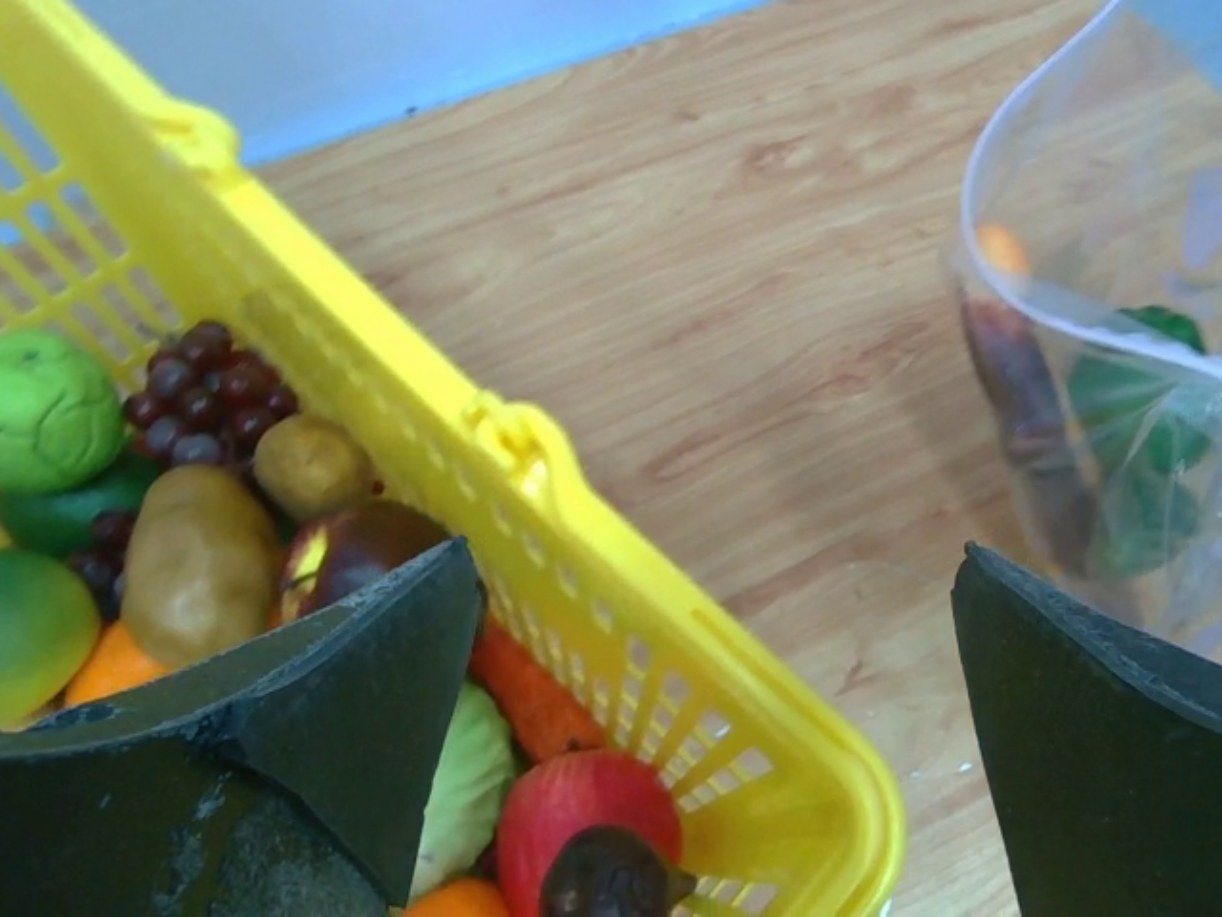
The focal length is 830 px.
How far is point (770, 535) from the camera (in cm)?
47.4
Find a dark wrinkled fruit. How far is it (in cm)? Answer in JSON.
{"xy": [610, 879], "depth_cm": 27.8}
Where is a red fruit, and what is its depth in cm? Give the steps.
Pixel: (587, 788)
Endpoints: (496, 854), (668, 790)
Apparent size = √((668 - 496)² + (854 - 790)²) = 184 px
Physical size ≈ 7.4 cm
Depth = focal length × physical size / apparent size = 830 × 7.4 / 184 = 33.4 cm
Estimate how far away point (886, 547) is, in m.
0.473
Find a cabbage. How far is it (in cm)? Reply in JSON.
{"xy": [474, 774], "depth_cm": 34.2}
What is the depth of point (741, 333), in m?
0.534
